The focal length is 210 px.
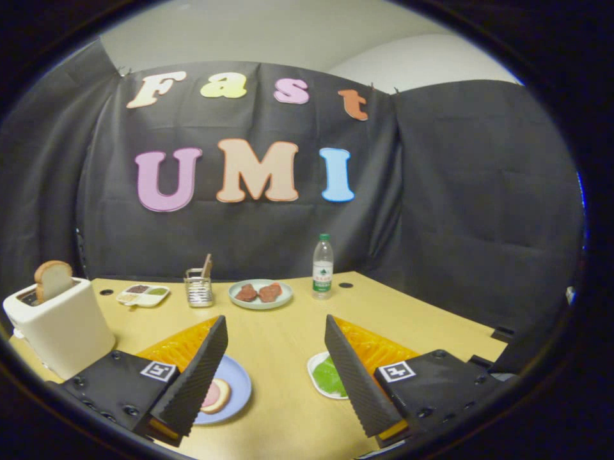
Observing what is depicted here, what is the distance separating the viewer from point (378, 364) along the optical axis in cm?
7.5

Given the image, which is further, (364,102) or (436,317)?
(364,102)

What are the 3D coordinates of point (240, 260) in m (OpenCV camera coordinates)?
(-0.291, 0.155, 0.875)

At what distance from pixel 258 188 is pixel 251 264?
1.289ft

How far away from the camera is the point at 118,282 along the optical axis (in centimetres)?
58.6

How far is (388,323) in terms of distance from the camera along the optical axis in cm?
41.6

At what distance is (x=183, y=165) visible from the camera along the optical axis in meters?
0.75

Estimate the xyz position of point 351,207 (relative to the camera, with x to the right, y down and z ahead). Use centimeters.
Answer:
(23.3, -13.2, 107.3)

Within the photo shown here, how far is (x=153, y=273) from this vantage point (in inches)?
27.92

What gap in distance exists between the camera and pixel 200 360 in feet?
0.23

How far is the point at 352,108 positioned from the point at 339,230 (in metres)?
0.90

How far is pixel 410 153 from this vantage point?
45.19 inches

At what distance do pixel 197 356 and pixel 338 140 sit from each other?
118.6 centimetres

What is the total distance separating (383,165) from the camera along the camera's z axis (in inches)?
44.04

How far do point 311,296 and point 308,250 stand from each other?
1.330 ft

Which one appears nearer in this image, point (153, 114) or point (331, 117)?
point (153, 114)

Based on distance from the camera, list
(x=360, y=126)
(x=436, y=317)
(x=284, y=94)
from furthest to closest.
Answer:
(x=360, y=126)
(x=284, y=94)
(x=436, y=317)

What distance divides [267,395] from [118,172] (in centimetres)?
105.4

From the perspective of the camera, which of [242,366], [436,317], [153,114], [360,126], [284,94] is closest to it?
[242,366]

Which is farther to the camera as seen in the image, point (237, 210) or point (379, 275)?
point (379, 275)

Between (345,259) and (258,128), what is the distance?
860 millimetres

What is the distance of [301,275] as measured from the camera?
980 mm

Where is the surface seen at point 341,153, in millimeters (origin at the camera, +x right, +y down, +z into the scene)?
(196, -478, 1059)
